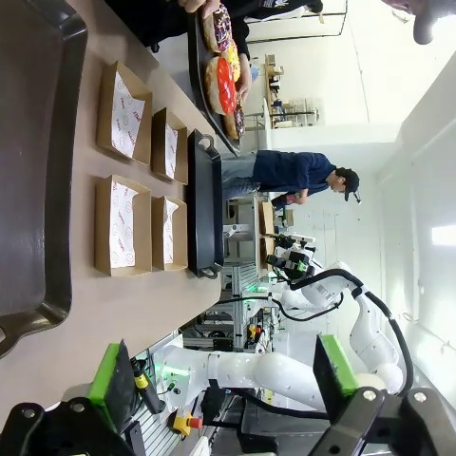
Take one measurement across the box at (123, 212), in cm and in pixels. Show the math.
True size ≈ 15.7 cm
Edge pixels: (123, 178), (123, 275)
Size in pixels = 275 − 178 = 97 px
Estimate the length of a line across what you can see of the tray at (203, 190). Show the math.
True size ≈ 41.3 cm
Edge pixels: (202, 135), (206, 276)
Size in pixels = √((206 − 202)² + (276 − 135)²) = 141 px
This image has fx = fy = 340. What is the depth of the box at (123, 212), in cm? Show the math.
Depth = focal length × true size ÷ size in pixels = 340 × 15.7 ÷ 97 = 55.0 cm
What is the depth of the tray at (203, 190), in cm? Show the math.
Depth = focal length × true size ÷ size in pixels = 340 × 41.3 ÷ 141 = 99.6 cm
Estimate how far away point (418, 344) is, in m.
3.534
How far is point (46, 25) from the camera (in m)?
0.343
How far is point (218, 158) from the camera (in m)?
1.105
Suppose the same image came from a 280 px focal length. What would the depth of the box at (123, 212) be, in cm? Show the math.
Depth = focal length × true size ÷ size in pixels = 280 × 15.7 ÷ 97 = 45.3 cm
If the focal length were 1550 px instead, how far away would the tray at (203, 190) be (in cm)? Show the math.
Depth = focal length × true size ÷ size in pixels = 1550 × 41.3 ÷ 141 = 454.0 cm
